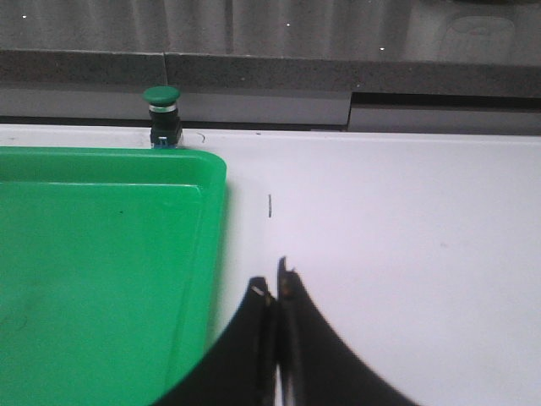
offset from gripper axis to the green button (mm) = left: 114 and up: 14
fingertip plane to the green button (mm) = 331
